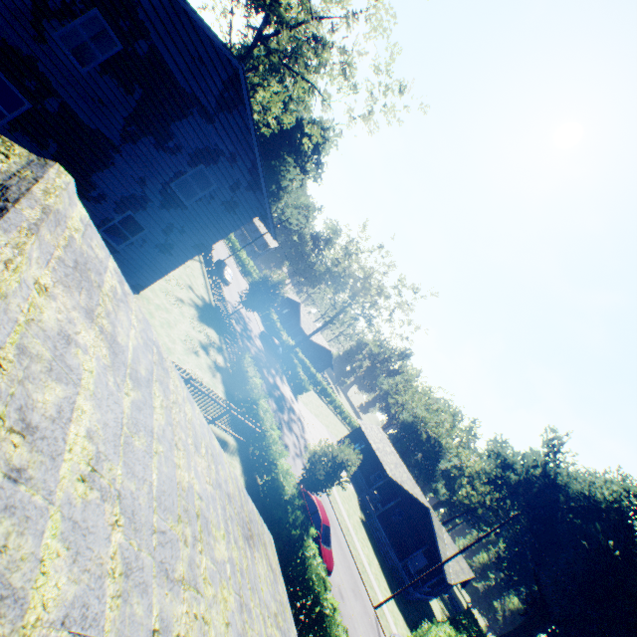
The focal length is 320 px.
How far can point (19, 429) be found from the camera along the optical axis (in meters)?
0.94

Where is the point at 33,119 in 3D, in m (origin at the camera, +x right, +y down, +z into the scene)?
(-9.39, -6.54, 10.49)

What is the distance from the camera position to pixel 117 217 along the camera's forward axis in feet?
42.7

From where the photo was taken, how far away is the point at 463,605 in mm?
73875

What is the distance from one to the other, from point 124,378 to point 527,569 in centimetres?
7619

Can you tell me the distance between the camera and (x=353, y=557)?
24.2 m

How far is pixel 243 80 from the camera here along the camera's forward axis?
11.6 metres

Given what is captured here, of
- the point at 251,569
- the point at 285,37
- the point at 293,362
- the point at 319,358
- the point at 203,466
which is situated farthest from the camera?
the point at 319,358

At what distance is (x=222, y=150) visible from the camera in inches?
514

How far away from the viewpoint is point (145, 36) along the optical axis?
1038cm

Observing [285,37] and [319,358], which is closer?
[285,37]

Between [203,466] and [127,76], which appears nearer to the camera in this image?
[203,466]

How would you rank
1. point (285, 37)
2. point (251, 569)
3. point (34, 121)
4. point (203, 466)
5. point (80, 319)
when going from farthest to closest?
1. point (285, 37)
2. point (34, 121)
3. point (251, 569)
4. point (203, 466)
5. point (80, 319)

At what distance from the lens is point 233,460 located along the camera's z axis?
647 inches

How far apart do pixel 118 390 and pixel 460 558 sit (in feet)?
162

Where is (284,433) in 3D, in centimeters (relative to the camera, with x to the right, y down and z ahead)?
(-291, 975, 2700)

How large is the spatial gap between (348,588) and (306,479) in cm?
838

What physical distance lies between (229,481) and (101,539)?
2963 mm

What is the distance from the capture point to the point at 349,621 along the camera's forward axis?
17.6m

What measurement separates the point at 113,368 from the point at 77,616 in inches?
42.0

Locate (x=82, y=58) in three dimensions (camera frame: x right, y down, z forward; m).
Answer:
(-12.54, -13.80, 16.89)

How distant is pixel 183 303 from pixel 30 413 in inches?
958

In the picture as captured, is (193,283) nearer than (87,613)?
No
